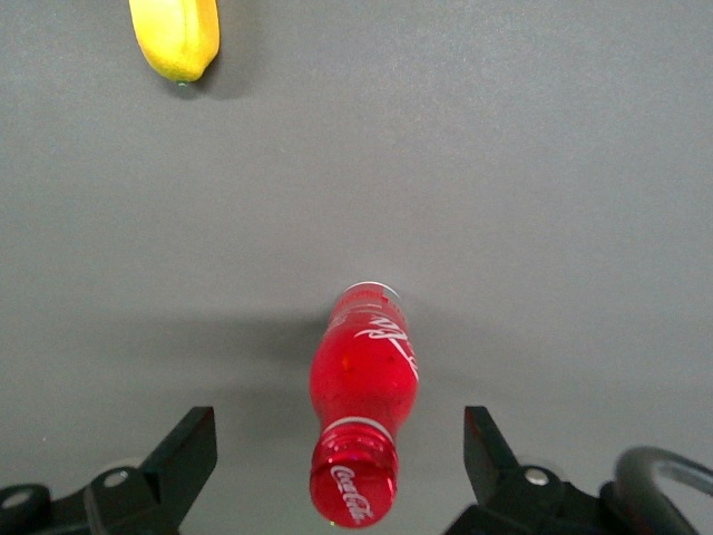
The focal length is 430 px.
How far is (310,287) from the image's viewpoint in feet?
1.007

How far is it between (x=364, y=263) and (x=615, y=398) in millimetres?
212

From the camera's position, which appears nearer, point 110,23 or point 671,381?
point 110,23

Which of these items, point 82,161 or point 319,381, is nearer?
point 319,381

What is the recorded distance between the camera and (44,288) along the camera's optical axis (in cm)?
31.1

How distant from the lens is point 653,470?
1.067 ft

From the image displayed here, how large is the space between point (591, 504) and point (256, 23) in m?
0.304

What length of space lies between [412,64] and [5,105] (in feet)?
0.909

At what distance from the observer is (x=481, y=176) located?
29.1 cm

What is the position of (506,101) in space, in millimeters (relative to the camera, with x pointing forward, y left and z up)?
(283, -96, 110)

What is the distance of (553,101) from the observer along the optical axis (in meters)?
0.282

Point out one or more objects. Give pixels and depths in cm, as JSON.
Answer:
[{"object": "coke bottle", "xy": [362, 428], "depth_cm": 13.7}]

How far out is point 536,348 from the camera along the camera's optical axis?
0.311 m

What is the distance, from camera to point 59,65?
284mm

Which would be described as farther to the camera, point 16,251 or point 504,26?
point 16,251

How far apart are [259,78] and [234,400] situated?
0.759 ft

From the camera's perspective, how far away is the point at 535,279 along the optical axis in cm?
30.3

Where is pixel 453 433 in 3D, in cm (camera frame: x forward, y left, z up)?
(32.4, -7.0, -12.5)
